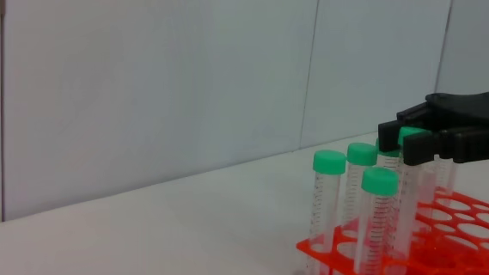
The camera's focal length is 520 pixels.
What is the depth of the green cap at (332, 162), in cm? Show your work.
Physical size ~ 2.1 cm
Opposite edges: (313, 162), (345, 162)
Apparent size = 345 - 313 = 32 px
Depth = focal length * physical size / apparent size = 520 * 2.1 / 32 = 34.1 cm
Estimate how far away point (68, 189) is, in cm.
49.1
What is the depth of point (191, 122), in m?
0.579
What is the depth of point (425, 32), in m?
0.909
